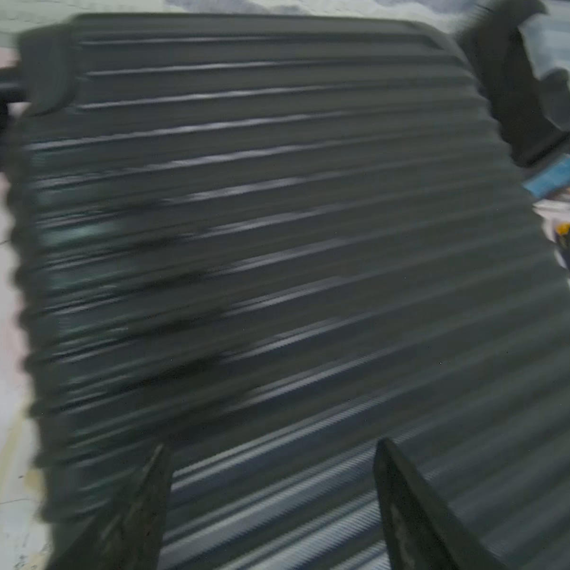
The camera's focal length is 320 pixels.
Report the depth value at the suitcase at (291, 278).
180 millimetres
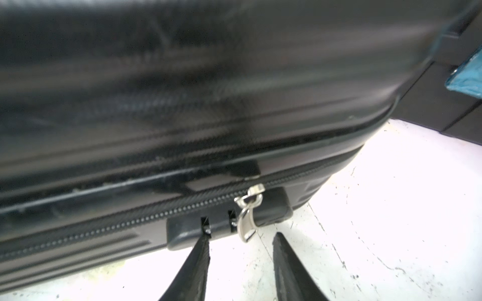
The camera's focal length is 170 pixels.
Report the depth value at the zipper track at (54, 238).
78 millimetres
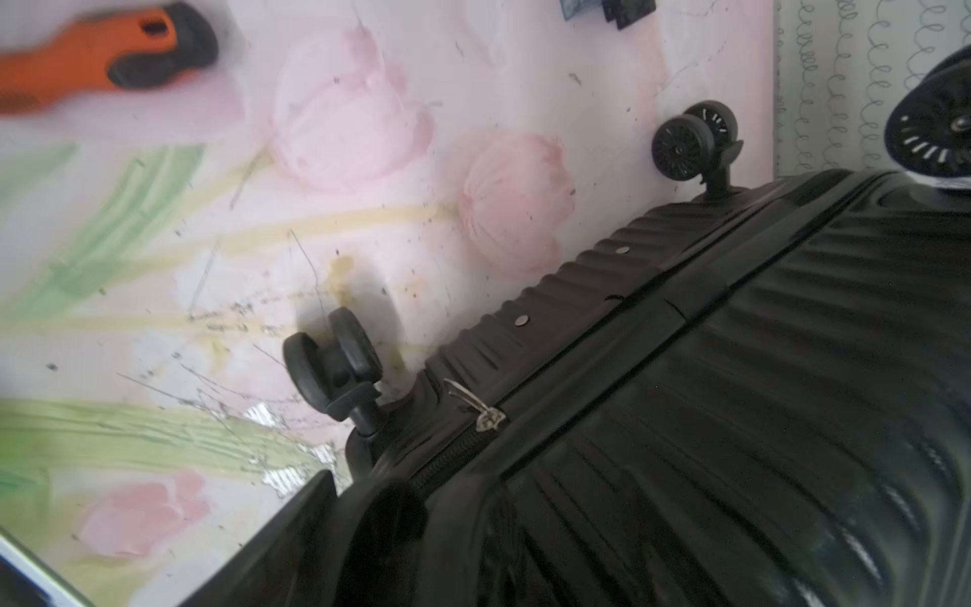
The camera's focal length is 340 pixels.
Report the depth value at the caster wheel at (682, 148).
301 millimetres
